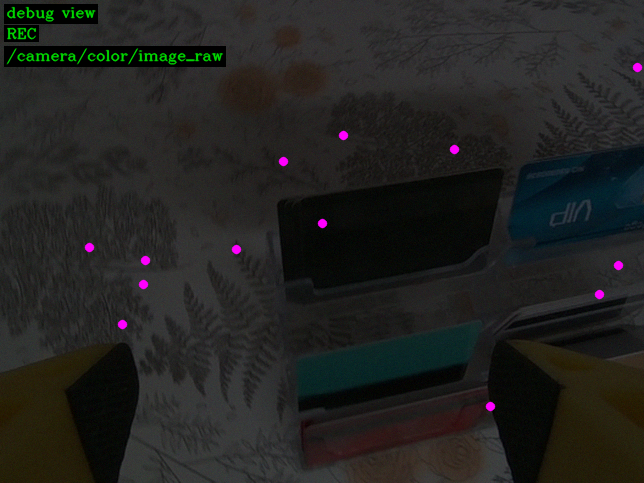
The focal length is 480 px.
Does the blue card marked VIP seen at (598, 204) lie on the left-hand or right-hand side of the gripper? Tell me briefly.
Right.
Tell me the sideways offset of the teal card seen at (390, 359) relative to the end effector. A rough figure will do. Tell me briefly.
Estimate: 4 cm right.
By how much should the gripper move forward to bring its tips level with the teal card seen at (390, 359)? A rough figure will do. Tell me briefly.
Approx. 9 cm.
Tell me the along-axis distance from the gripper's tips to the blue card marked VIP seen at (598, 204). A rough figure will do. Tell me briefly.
Around 12 cm to go.
